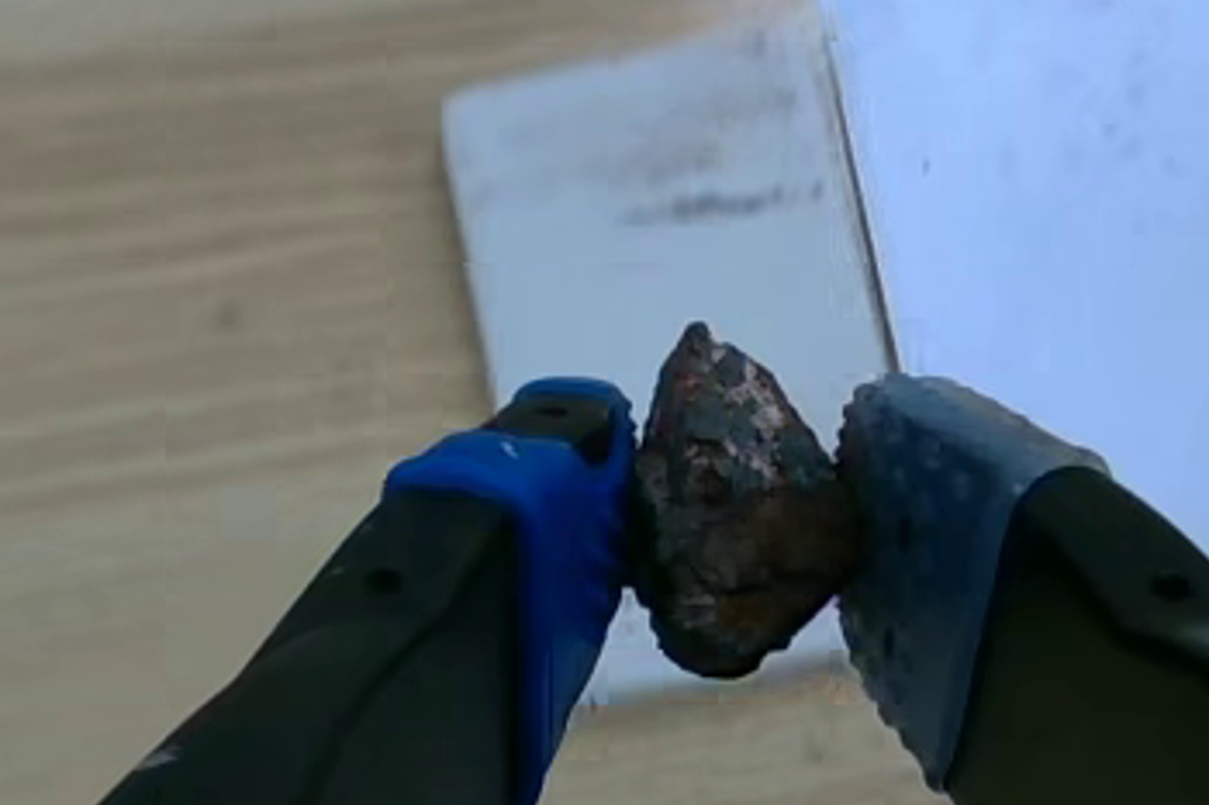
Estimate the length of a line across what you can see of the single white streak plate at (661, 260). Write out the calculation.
Actual size ≈ 6.1 cm
Edges: (473, 301), (855, 222)
Apparent size = √((855 - 473)² + (301 - 222)²) = 390 px
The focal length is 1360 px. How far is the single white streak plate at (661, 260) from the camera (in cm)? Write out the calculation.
Distance = focal length · actual size / apparent size = 1360 · 6.1 / 390 = 21.3 cm
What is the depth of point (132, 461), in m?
0.220
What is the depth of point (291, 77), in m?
0.231
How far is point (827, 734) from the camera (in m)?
0.212
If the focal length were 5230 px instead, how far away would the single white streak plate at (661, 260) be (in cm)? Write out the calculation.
Distance = focal length · actual size / apparent size = 5230 · 6.1 / 390 = 81.8 cm
